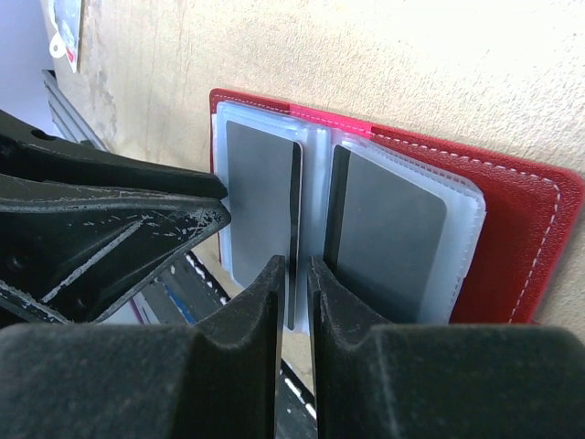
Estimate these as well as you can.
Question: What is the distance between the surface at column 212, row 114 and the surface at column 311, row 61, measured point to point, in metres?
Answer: They're about 0.079 metres apart.

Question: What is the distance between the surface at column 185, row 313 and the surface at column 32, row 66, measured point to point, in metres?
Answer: They're about 0.463 metres apart.

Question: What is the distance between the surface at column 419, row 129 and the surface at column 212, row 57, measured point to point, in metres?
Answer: They're about 0.122 metres apart.

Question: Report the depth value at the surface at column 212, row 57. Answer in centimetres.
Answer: It's 17.9 centimetres away.

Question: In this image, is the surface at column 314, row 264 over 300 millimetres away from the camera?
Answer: No

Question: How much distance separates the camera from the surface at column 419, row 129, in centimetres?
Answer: Estimated at 10.5 centimetres.

